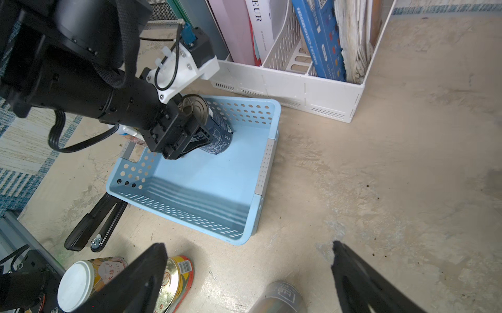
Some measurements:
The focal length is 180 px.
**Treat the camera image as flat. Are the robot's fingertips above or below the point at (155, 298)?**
Above

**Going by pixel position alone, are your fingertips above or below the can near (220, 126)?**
Below

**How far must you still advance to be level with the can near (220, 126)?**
263 millimeters

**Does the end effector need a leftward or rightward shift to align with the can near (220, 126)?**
Left

